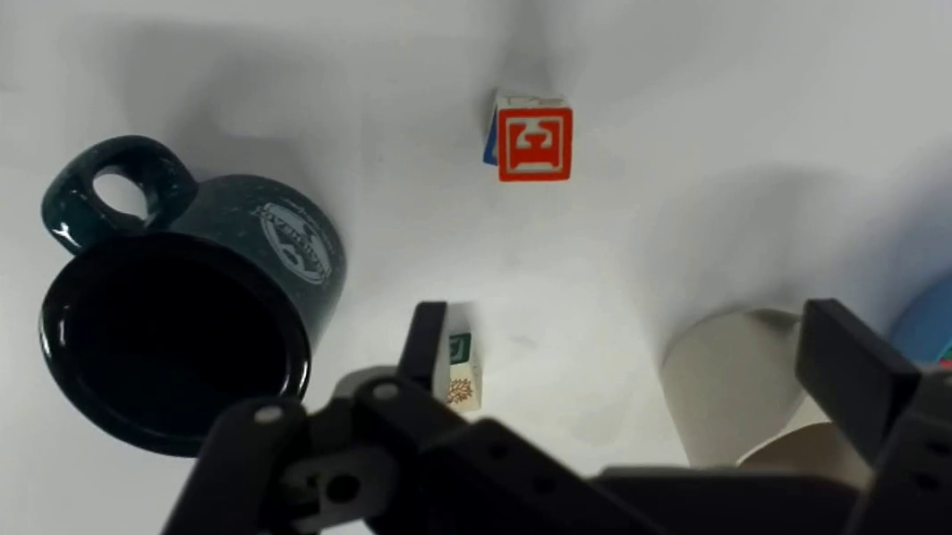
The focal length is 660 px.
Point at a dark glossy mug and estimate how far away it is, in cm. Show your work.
Pixel: (196, 289)
Edge pixels: (126, 440), (214, 178)
Apparent size = √((214 − 126)² + (440 − 178)²) = 276 px
Actual size ≈ 12.0 cm
Depth = focal length × actual size / apparent size = 660 × 12.0 / 276 = 28.7 cm
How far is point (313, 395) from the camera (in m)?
0.380
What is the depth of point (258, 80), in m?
0.311
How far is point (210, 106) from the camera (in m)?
0.316
